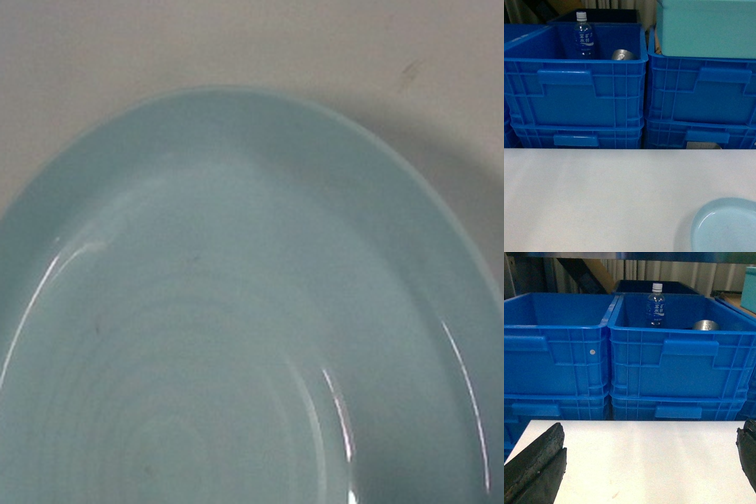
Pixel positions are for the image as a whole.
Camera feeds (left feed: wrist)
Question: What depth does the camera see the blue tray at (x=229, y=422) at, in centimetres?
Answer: Approx. 15 cm.

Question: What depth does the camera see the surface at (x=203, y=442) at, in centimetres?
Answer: Approx. 16 cm.

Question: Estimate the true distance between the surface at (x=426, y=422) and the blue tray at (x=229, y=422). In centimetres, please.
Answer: Approx. 5 cm.

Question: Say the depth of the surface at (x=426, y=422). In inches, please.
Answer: Approx. 5 in.

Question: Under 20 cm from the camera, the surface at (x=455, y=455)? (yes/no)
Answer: Yes.

